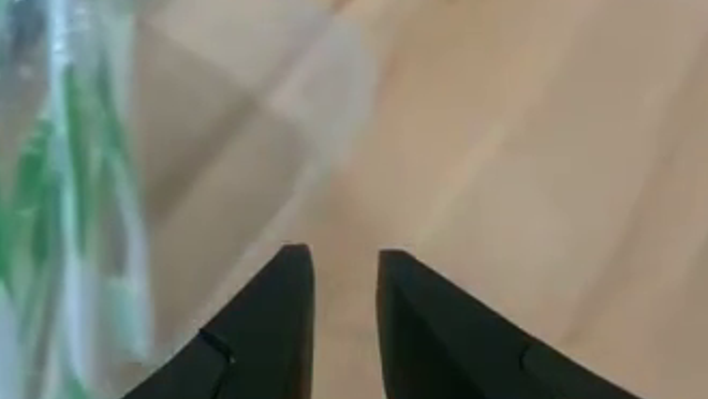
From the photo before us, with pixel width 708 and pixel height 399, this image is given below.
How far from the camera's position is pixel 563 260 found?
29.3cm

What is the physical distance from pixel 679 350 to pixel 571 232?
0.200 ft

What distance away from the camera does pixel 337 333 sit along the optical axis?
0.895ft

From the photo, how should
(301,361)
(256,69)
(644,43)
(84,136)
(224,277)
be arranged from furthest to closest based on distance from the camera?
(644,43) > (256,69) > (224,277) > (84,136) > (301,361)

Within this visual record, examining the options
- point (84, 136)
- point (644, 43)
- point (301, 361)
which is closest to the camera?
point (301, 361)

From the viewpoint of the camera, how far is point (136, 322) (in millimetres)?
247

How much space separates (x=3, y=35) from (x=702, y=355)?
0.933 feet

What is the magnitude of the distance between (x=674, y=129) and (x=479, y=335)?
26.9 centimetres

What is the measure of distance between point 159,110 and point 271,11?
2.58 inches

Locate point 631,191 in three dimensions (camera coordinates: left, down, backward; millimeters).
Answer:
(-115, -4, -303)

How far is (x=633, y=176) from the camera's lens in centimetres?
30.5

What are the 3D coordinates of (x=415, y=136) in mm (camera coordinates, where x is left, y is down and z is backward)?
(-25, -27, -296)

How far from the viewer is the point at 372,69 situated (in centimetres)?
29.9

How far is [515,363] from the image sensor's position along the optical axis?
72 millimetres

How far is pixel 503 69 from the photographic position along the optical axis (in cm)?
30.7

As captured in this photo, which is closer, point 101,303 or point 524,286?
point 101,303

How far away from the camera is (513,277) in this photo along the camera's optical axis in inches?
11.35

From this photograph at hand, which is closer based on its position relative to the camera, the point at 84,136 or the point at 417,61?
the point at 84,136

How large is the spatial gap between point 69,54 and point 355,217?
4.99 inches

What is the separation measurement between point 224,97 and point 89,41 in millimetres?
74

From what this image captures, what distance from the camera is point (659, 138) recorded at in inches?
12.22

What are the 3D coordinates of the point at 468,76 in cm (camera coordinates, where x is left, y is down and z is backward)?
(-4.9, -5.4, -30.5)

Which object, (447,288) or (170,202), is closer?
(447,288)
